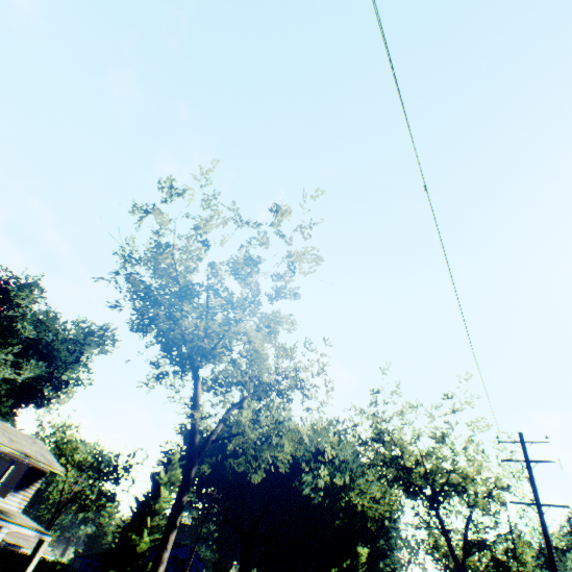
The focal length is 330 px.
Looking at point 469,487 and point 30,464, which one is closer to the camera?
point 30,464

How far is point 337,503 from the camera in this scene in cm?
5365

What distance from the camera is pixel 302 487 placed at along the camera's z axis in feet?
174

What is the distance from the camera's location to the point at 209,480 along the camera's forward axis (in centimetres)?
6317

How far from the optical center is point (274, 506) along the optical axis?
55.7m

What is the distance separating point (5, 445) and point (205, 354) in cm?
1553

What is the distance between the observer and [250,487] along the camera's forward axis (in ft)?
186

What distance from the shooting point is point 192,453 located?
16894 mm

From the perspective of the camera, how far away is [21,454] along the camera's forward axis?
22.8m

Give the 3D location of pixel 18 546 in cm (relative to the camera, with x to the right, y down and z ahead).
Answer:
(-4931, 4834, 6223)

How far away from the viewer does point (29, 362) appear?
37584 millimetres

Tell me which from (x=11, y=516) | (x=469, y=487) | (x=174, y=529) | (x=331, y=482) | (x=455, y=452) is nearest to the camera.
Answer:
(x=174, y=529)

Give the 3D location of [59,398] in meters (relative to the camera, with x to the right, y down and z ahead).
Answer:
(-25.81, 13.04, 39.06)

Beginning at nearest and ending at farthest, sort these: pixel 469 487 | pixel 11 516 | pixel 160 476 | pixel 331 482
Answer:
1. pixel 11 516
2. pixel 469 487
3. pixel 160 476
4. pixel 331 482

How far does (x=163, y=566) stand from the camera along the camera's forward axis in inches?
542

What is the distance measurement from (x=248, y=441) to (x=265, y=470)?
51.4 m

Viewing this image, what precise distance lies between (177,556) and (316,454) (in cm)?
2934

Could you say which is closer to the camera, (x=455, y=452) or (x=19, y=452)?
(x=19, y=452)

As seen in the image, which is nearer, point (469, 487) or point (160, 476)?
point (469, 487)

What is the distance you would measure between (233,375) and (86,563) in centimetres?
7452

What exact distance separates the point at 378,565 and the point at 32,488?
62751 mm

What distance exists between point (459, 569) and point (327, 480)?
24244 mm

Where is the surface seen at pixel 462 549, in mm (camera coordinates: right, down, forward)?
(18535, 27741, 33094)
